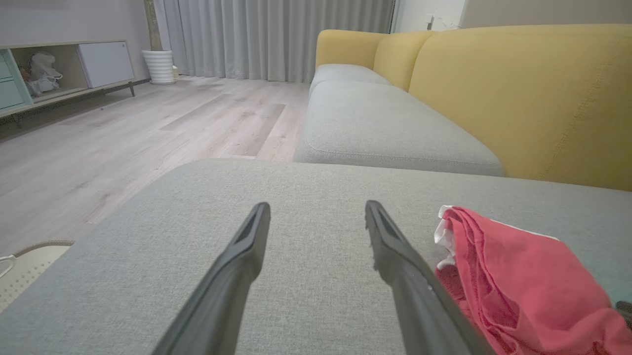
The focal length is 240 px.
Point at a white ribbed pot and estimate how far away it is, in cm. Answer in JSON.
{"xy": [159, 58], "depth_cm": 273.4}
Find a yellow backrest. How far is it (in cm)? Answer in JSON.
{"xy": [530, 83], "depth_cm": 61.6}
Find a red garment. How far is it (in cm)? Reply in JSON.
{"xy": [523, 289], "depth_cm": 16.9}
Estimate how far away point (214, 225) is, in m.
0.291
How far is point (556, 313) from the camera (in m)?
0.158
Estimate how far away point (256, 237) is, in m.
0.084
